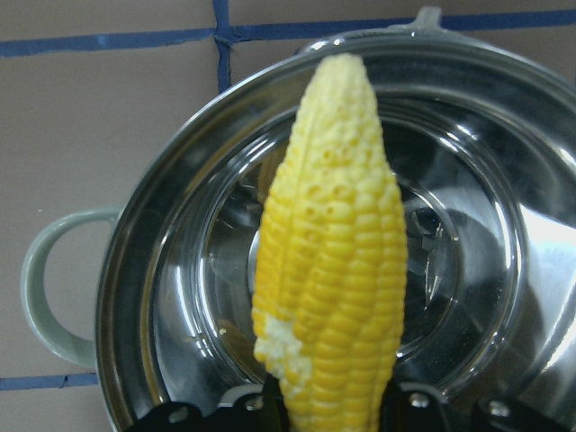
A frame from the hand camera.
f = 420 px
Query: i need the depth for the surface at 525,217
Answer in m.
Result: 0.231 meters, roughly.
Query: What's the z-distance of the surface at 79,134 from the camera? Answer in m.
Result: Approximately 0.280 meters.
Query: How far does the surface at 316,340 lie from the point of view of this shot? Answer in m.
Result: I'd say 0.112 meters.
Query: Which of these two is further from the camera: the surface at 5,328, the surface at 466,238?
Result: My answer is the surface at 5,328.
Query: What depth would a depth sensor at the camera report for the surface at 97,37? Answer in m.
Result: Close to 0.268 meters.
